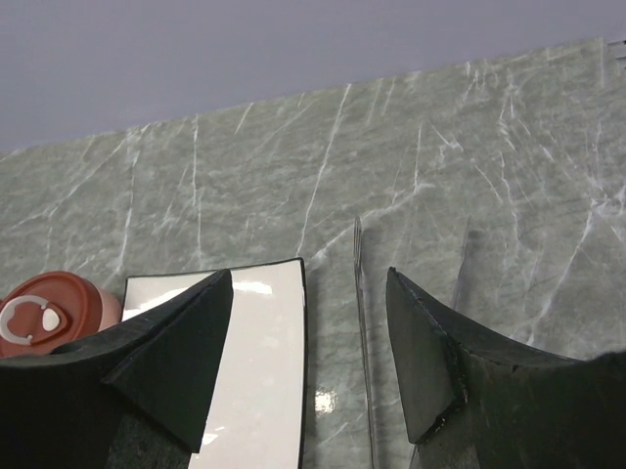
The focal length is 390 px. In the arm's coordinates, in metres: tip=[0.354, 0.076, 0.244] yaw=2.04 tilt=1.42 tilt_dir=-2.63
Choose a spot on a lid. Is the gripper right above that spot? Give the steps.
Lid: at (53, 310)
Where the gripper would land: (383, 383)
Gap right in the picture ≈ -0.322 m
Gap up in the picture ≈ 0.068 m
Picture right, in the arm's axes = (cos(yaw), sin(yaw)) = (cos(2.04), sin(2.04)) = (-0.452, 0.892)
Picture up, in the arm's axes = (-sin(yaw), cos(yaw)) = (-0.892, -0.452)
Move = gap right × picture right + gap up × picture up = -0.322 × (-0.452, 0.892) + 0.068 × (-0.892, -0.452) = (0.085, -0.318) m
Target = tip + move = (0.354, 0.076) + (0.085, -0.318) = (0.439, -0.242) m
Length of the move = √(0.085² + (-0.318)²) = 0.329 m
Lined up (within 0.02 m)? 0.329 ≥ 0.02, so no
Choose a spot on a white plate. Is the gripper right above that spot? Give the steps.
White plate: at (255, 420)
Where the gripper would land: (383, 383)
Gap right in the picture ≈ -0.114 m
Gap up in the picture ≈ -0.031 m
Picture right, in the arm's axes = (cos(yaw), sin(yaw)) = (cos(2.04), sin(2.04)) = (-0.452, 0.892)
Picture up, in the arm's axes = (-sin(yaw), cos(yaw)) = (-0.892, -0.452)
Move = gap right × picture right + gap up × picture up = -0.114 × (-0.452, 0.892) + (-0.031) × (-0.892, -0.452) = (0.079, -0.088) m
Target = tip + move = (0.354, 0.076) + (0.079, -0.088) = (0.433, -0.012) m
Length of the move = √(0.079² + (-0.088)²) = 0.118 m
Lined up (within 0.02 m)? 0.118 ≥ 0.02, so no
